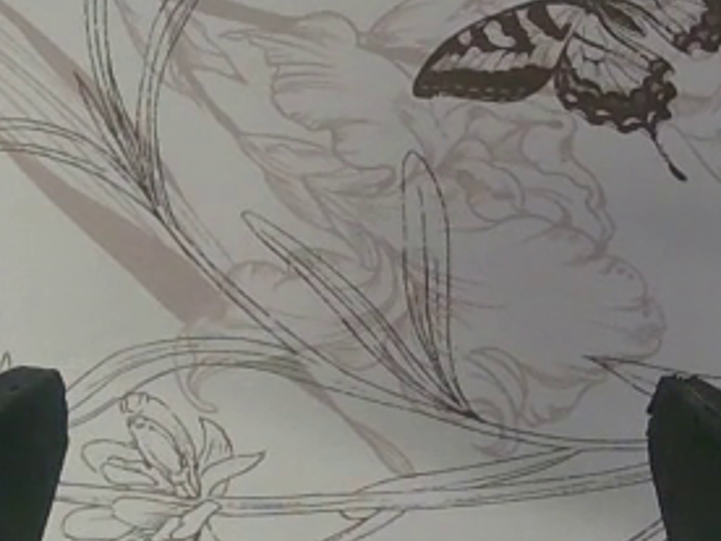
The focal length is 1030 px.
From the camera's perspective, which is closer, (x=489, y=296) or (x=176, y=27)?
(x=489, y=296)

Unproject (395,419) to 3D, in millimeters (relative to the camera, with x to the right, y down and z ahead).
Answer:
(8, 33, 230)

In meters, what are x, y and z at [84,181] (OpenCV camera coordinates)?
(-0.066, -0.021, 0.249)

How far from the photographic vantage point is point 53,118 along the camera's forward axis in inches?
9.96

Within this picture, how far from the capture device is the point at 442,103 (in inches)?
9.64

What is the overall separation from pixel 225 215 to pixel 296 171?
0.065ft

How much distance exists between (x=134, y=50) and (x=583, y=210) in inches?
4.58

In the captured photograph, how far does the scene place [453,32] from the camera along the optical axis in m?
0.249

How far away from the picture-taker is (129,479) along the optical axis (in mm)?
232

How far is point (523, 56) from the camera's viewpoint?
0.246 metres

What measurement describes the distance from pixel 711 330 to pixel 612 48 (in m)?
0.071

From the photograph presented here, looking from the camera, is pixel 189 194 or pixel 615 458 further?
pixel 189 194

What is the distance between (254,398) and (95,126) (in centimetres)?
7.8

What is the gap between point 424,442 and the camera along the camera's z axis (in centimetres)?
22.8

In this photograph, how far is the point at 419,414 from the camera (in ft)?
0.753

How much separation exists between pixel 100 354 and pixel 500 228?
0.097m

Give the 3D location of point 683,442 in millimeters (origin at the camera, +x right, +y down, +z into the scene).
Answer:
(43, 23, 137)

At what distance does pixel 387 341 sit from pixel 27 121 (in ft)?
0.343

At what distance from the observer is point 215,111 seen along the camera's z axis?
0.819ft

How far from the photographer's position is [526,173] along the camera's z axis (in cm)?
23.9
